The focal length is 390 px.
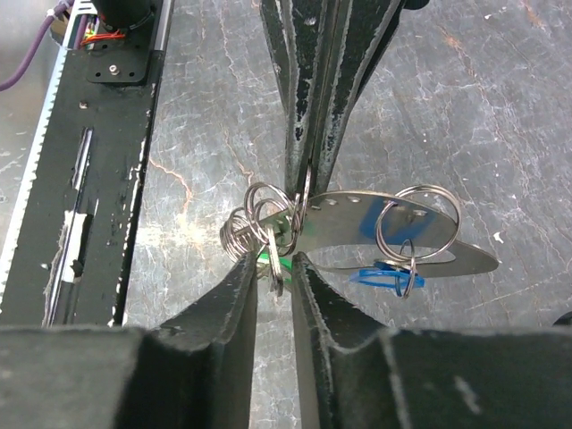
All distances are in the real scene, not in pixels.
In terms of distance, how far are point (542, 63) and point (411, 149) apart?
0.602 feet

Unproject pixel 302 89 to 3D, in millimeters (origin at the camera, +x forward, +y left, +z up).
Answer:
(104, -4, 34)

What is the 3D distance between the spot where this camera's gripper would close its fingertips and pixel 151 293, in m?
0.252

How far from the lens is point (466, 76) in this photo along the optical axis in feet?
1.395

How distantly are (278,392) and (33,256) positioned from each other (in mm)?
272

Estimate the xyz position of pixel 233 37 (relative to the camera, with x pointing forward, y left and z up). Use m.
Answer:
(0.457, 0.062, 0.211)

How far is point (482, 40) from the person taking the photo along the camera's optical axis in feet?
1.445

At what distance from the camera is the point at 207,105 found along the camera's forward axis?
1.403ft

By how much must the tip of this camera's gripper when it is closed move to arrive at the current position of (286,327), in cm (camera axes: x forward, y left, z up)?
(19.7, -0.5, -8.4)

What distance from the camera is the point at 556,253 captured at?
359 mm

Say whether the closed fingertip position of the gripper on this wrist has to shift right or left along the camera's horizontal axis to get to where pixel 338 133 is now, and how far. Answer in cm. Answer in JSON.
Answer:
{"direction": "right", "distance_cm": 2.0}

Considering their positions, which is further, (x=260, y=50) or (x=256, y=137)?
(x=260, y=50)

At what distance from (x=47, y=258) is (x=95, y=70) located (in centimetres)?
22.0

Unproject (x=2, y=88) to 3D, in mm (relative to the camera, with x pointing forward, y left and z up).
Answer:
(436, 328, 146)

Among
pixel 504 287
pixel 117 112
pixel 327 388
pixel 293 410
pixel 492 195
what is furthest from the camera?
pixel 117 112

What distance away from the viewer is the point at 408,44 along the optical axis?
443mm

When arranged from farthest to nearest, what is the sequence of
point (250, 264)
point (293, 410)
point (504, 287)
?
1. point (504, 287)
2. point (293, 410)
3. point (250, 264)

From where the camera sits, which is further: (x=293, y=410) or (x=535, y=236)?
(x=535, y=236)

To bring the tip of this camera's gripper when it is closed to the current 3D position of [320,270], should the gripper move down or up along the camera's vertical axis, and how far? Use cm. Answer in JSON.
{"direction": "down", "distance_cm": 3.4}

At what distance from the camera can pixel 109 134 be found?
1.369 ft

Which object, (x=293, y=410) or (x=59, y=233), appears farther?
(x=59, y=233)

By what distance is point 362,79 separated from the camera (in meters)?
0.109

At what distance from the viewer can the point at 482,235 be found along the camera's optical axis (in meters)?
0.367

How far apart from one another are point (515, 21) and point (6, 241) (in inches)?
23.77

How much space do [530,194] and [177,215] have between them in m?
0.347

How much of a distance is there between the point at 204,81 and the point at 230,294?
0.387 m

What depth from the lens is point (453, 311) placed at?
1.134 feet
